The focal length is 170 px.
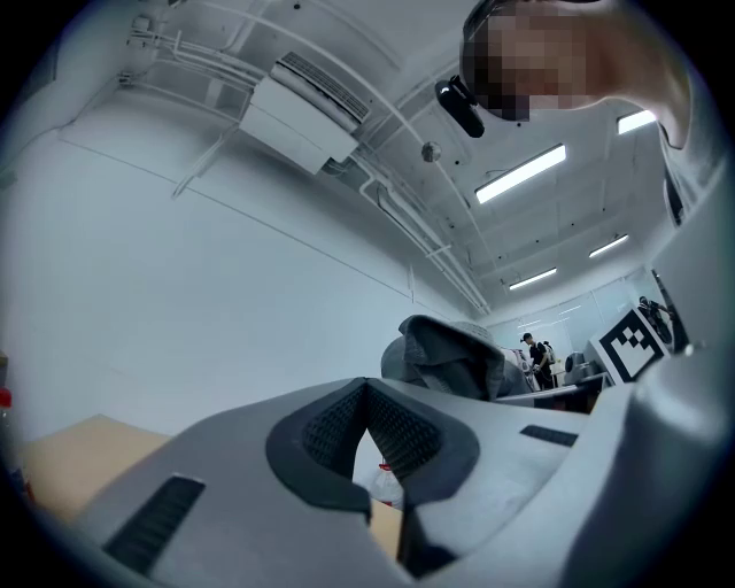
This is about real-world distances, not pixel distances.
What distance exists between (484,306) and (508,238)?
6.341 feet

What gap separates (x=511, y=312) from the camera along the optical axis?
4.363 metres

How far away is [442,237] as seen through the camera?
2.397m

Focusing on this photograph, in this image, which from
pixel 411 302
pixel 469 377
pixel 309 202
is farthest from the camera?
pixel 411 302

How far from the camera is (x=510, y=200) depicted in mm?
2427

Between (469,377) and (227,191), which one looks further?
(227,191)

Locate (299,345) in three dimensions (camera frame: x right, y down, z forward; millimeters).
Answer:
(-451, 346, 1085)

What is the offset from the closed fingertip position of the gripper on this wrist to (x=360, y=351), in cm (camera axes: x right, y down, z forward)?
(-6.8, 45.1, 133.0)

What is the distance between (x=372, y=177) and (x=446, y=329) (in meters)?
1.802

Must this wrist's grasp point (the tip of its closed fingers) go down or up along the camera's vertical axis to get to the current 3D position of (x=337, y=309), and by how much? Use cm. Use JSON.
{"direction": "down", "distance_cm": 8.2}

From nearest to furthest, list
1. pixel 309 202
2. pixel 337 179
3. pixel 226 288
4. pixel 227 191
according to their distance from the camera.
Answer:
pixel 226 288 < pixel 227 191 < pixel 309 202 < pixel 337 179

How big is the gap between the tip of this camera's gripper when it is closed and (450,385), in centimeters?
6.0

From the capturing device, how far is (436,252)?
2332mm

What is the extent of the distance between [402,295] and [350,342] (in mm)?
1095

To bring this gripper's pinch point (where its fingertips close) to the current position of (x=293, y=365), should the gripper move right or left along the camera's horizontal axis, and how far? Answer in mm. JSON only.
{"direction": "left", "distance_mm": 476}

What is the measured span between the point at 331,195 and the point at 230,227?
51.14 inches

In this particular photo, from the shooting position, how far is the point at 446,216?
118.64 inches

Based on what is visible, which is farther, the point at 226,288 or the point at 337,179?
the point at 337,179

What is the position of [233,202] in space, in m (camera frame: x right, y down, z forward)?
(-0.977, -0.665, 1.004)

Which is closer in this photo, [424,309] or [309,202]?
[309,202]

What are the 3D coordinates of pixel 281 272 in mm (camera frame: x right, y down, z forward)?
(-604, -145, 1157)

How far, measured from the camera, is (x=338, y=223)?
1813 millimetres

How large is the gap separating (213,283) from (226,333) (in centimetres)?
30.3

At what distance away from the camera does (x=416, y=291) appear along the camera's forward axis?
8.458 feet

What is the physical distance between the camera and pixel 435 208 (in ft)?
9.379

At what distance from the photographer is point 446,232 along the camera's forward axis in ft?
10.310

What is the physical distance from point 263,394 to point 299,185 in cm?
186.4
